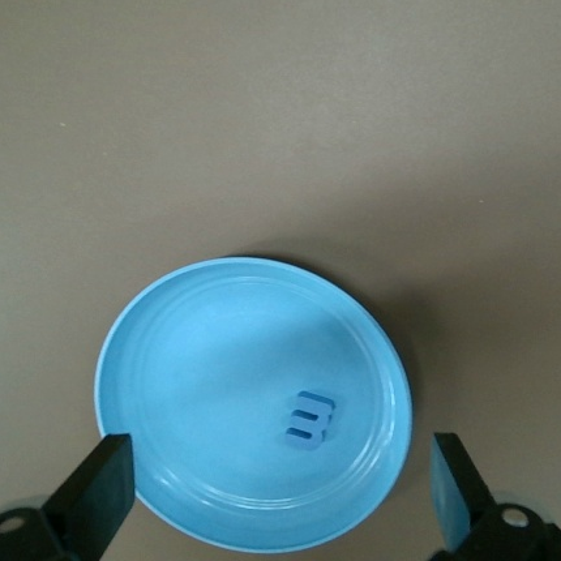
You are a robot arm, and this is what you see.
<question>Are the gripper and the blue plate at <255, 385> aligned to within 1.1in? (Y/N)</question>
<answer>N.</answer>
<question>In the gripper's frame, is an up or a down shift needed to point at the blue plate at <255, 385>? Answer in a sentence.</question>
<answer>To aim directly at the blue plate at <255, 385>, the end effector must shift, in its own frame, down.</answer>
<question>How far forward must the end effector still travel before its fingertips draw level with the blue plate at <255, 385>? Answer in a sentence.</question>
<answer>To be level with the blue plate at <255, 385>, the gripper must still advance 0.157m.</answer>
